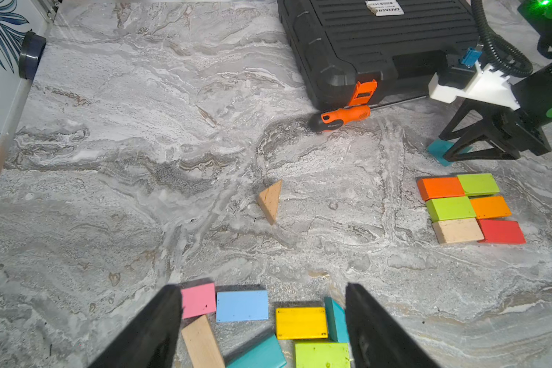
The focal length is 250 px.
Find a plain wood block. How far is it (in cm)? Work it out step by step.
Pixel: (207, 358)
Edge pixels: (190, 357), (218, 348)
Apparent span = √((218 - 190)² + (357 - 348)²) = 29 px
Real span ≈ 3.1 cm
Distance from the camera = focal length × real span / apparent span = 250 × 3.1 / 29 = 26.7 cm
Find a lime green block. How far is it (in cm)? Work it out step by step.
Pixel: (452, 208)
Edge pixels: (427, 210), (472, 206)
Apparent span = √((472 - 427)² + (210 - 206)²) = 45 px
Real span ≈ 6.6 cm
Distance from the camera = focal length × real span / apparent span = 250 × 6.6 / 45 = 36.7 cm
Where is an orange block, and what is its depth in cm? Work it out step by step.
Pixel: (442, 186)
Edge pixels: (419, 190), (461, 184)
Apparent span = √((461 - 419)² + (190 - 184)²) = 42 px
Real span ≈ 6.7 cm
Distance from the camera = focal length × real span / apparent span = 250 × 6.7 / 42 = 39.9 cm
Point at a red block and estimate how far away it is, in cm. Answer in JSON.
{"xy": [501, 231], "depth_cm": 35.1}
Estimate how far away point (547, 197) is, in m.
0.397
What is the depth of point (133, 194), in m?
0.350
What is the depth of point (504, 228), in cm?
35.4
